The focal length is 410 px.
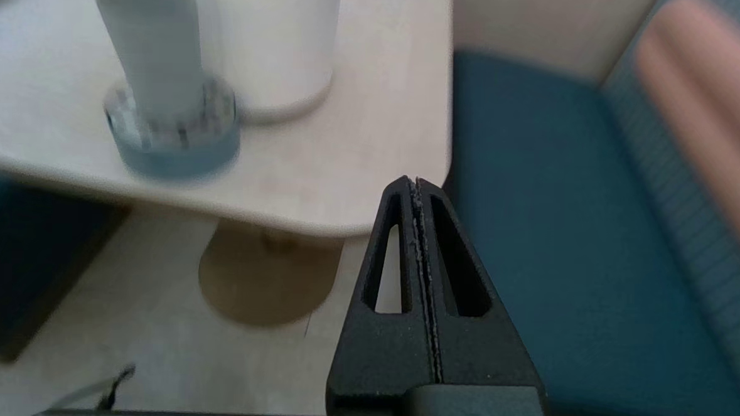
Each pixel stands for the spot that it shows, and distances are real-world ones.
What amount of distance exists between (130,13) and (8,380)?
3.316 feet

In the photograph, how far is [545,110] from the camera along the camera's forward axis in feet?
3.588

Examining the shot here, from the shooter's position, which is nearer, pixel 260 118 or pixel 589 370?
pixel 260 118

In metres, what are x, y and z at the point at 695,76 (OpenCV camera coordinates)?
(0.667, -0.270, 0.818)

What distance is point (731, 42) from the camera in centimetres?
76.3

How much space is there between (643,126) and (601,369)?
2.187ft

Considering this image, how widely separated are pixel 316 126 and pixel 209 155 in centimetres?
14.5

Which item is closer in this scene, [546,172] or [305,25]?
[305,25]

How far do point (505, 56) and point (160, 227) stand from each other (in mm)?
1188

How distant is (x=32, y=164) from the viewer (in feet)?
1.250

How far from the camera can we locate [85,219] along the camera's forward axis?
3.310 ft

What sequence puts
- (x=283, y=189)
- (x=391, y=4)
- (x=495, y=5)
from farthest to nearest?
(x=495, y=5) > (x=391, y=4) > (x=283, y=189)

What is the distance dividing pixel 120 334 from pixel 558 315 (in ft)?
3.253

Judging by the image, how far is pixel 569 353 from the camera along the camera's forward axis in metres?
0.642

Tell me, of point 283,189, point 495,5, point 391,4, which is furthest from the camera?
point 495,5

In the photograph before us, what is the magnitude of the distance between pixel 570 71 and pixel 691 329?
93.7 centimetres

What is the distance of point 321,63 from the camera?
19.17 inches

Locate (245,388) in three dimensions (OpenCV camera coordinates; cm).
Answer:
(-29.4, 42.5, 94.6)

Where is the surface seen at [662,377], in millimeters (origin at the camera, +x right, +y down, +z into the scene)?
(470, 273, 639)

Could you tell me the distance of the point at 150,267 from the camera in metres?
1.112

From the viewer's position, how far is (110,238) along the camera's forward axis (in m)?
1.138

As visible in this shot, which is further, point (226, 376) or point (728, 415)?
point (226, 376)

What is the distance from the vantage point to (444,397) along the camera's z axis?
62 millimetres
